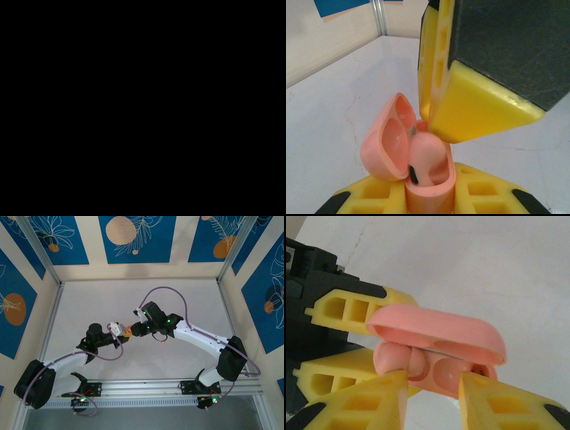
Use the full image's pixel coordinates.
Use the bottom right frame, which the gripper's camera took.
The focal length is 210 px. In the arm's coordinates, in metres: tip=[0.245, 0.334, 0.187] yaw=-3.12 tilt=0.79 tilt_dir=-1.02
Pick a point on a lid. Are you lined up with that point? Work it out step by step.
Lid: at (437, 329)
Spot straight below the gripper: (438, 379)
Gap right in the image: about 0.009 m
Gap up in the image: about 0.021 m
Image right, in the arm's axes = (cos(yaw), sin(yaw)) = (cos(-3.12), sin(-3.12)) = (-1.000, -0.022)
Image up, in the arm's axes = (-sin(yaw), cos(yaw)) = (0.022, -1.000)
Move = gap right * image right + gap up * image up = 0.009 * (-1.000, -0.022) + 0.021 * (0.022, -1.000) = (-0.009, -0.021) m
New position = tip + move = (0.245, 0.334) + (-0.009, -0.021) = (0.236, 0.313) m
Length of the move = sqrt((-0.009)^2 + (-0.021)^2) = 0.023 m
Lined up (within 0.02 m)? 0.023 >= 0.02, so no
